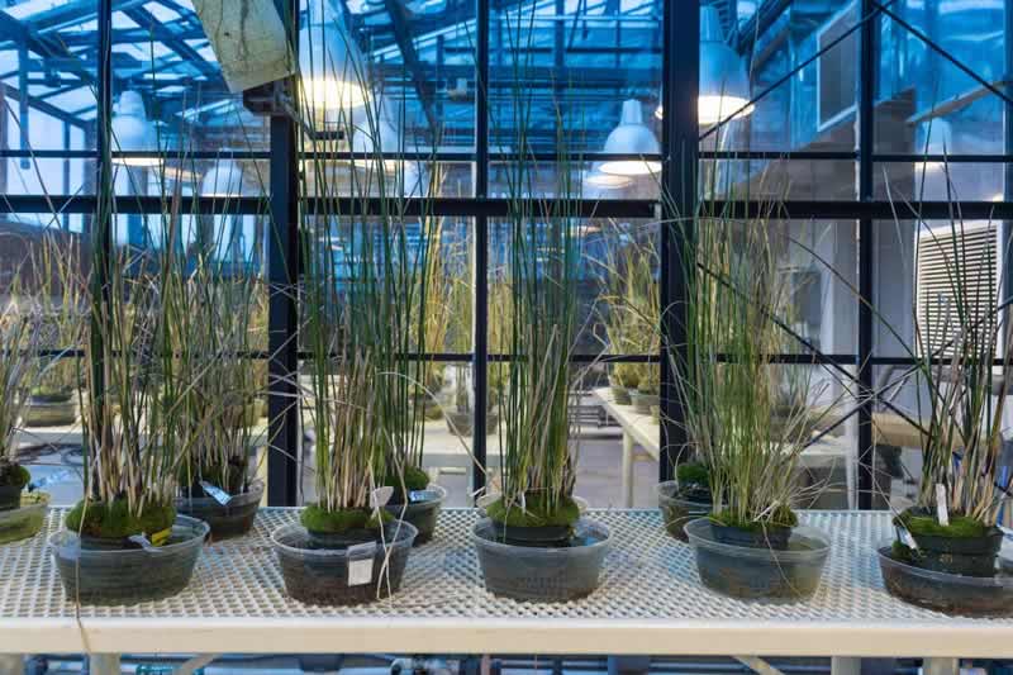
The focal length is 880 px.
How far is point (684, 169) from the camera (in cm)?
186.8
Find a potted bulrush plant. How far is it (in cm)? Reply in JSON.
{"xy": [347, 414], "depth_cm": 135.2}
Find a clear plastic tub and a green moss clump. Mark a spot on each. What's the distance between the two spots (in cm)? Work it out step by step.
Clear plastic tub: at (128, 566), depth ≈ 124.9 cm
Green moss clump: at (118, 519), depth ≈ 127.9 cm
Offset across the image ≈ 6.6 cm
Depth offset = 127.9 − 124.9 = 3.0 cm
Straight-line distance = √(offset across the image² + depth offset²) = √(6.6² + 3.0²) = 7.2 cm
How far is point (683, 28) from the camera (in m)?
1.897
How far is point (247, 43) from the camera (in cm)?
170.9
